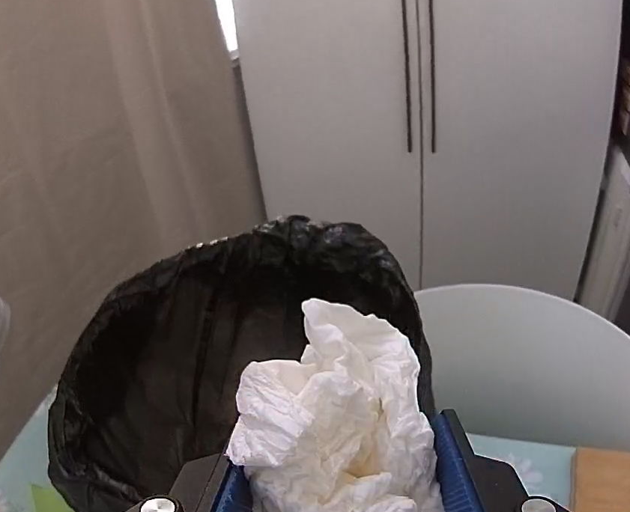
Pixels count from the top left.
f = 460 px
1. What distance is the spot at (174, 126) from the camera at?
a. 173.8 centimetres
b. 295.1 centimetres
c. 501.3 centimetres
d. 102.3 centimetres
d
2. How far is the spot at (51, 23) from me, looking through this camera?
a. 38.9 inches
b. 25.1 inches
b
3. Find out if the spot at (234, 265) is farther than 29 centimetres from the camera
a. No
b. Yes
b
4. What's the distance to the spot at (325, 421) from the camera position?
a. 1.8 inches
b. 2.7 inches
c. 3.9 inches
c
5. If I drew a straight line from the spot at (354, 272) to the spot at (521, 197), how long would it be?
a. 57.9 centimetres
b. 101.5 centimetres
b
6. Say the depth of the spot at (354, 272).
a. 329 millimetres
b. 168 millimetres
a
